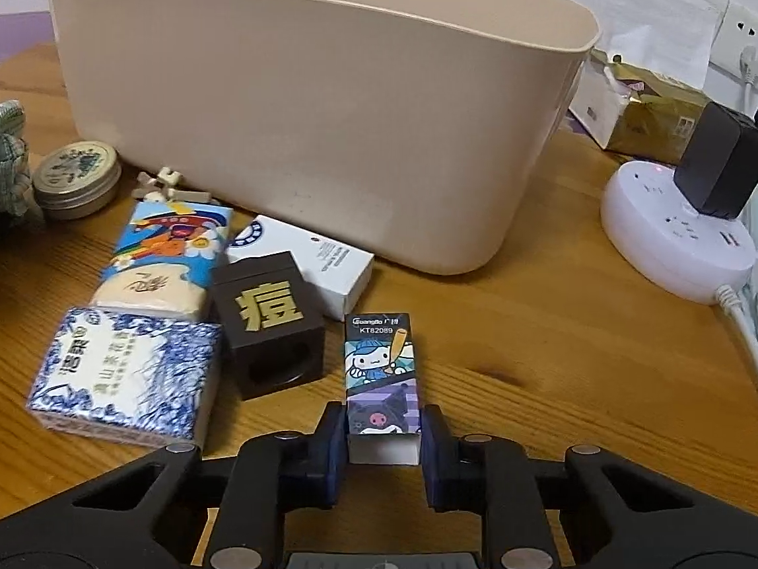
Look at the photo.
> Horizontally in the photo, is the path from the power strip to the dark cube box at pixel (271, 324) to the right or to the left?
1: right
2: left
2
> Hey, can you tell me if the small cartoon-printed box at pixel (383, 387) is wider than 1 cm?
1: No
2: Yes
2
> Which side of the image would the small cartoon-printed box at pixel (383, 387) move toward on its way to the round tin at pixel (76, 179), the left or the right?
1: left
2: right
1
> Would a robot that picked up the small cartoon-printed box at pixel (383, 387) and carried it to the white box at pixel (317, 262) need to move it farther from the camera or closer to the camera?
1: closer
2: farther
2
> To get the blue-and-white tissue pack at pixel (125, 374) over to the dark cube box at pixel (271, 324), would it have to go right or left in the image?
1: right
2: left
1
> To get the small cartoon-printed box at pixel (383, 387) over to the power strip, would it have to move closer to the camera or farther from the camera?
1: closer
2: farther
2
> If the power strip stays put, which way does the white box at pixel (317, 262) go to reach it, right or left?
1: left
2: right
2
